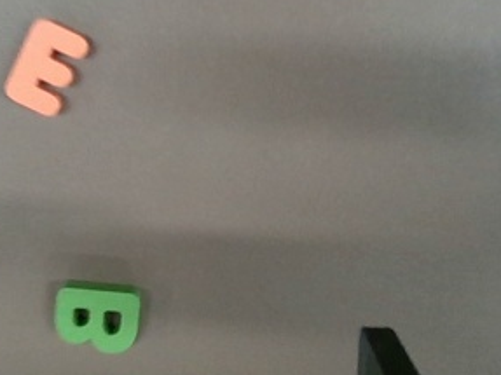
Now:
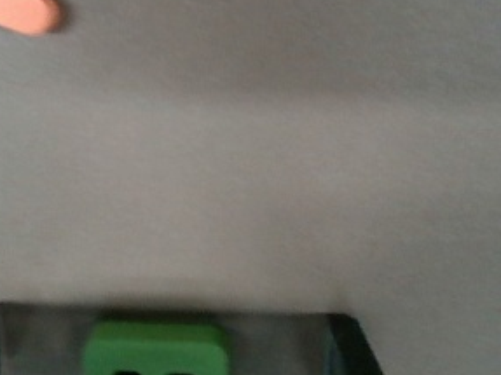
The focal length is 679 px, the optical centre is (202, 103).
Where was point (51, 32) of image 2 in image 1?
[57, 113]
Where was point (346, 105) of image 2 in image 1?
[215, 165]
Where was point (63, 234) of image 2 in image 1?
[51, 227]
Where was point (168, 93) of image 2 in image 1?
[119, 152]
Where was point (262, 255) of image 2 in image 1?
[164, 246]
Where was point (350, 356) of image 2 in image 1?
on the gripper
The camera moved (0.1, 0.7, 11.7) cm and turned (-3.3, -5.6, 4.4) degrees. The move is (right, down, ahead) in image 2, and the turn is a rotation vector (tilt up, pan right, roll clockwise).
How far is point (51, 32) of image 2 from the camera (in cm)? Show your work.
Same point in image 1: (57, 113)
Lens distortion: small
With the camera's turn undone = (57, 113) rotated by (3.3, 5.6, -4.4) degrees = (125, 82)
Disparity in x = 125 − 51 = 74 px
Pixels from centre = 125 − 202 = -77 px
Depth = (focal length × move right − pixels from centre × move ahead) / disparity = (679 × 0.1 − (-77) × 11.7) / 74 = (67.9 − (-900.9)) / 74 = 968.8 / 74 = 13.1 cm
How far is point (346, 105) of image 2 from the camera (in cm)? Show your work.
Same point in image 1: (215, 165)
Lens distortion: small
With the camera's turn undone = (215, 165) rotated by (3.3, 5.6, -4.4) degrees = (285, 122)
Disparity in x = 285 − 346 = -61 px
Pixels from centre = 285 − 202 = 83 px
Depth = (focal length × move right − pixels from centre × move ahead) / disparity = (679 × 0.1 − 83 × 11.7) / (-61) = (67.9 − 971.1) / (-61) = -903.2 / (-61) = 14.8 cm
